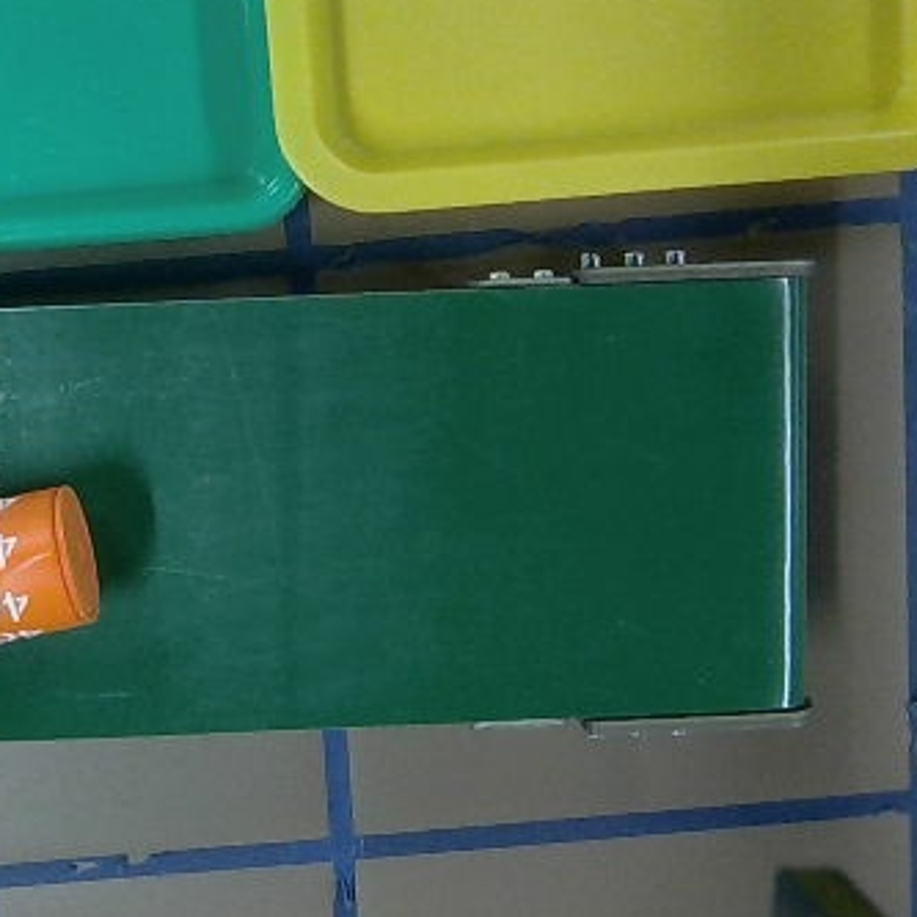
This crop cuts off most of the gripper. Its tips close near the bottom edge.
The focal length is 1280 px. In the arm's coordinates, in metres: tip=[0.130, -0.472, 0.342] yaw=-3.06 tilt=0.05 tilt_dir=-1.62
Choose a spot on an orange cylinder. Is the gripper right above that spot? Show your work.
Orange cylinder: at (4, 568)
Where the gripper would land: (314, 566)
Offset right in the image: about -0.099 m
Offset up in the image: about 0.006 m
Image right, in the arm's axes = (cos(yaw), sin(yaw)) = (cos(-3.06), sin(-3.06)) = (-0.997, -0.082)
Image up, in the arm's axes = (-sin(yaw), cos(yaw)) = (0.082, -0.997)
Move = offset right * image right + offset up * image up = -0.099 * (-0.997, -0.082) + 0.006 * (0.082, -0.997) = (0.099, 0.002) m
New position = tip + move = (0.130, -0.472) + (0.099, 0.002) = (0.229, -0.470) m
Length of the move = sqrt(0.099^2 + 0.002^2) = 0.099 m
Lined up (within 0.02 m)? 0.099 >= 0.02, so no
